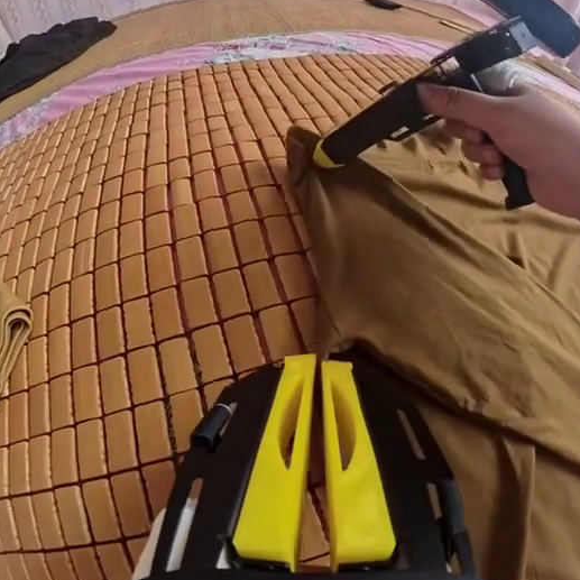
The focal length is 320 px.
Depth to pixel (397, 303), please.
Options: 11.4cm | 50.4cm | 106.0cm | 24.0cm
24.0cm

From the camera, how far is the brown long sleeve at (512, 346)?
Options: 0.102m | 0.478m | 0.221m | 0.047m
0.221m

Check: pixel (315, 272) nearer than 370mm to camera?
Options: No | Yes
Yes

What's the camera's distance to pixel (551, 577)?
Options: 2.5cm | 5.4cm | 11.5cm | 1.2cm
11.5cm

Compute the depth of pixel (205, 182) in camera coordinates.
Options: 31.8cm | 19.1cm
31.8cm

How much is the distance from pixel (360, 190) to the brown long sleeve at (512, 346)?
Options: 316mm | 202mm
202mm

